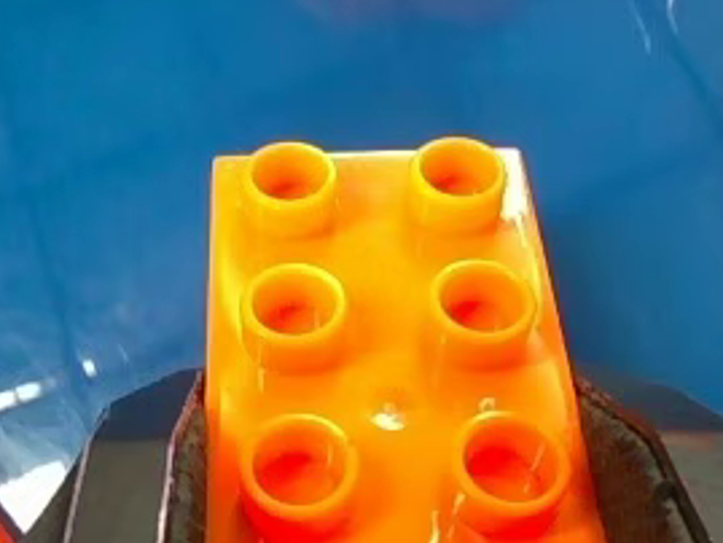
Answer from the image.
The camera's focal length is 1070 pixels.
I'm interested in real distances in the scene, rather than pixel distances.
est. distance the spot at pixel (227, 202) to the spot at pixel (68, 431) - 3.2 centimeters.
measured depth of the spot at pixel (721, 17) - 14.0 centimeters.
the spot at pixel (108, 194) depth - 13.4 centimeters.
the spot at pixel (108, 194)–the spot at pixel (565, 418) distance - 6.7 centimeters.
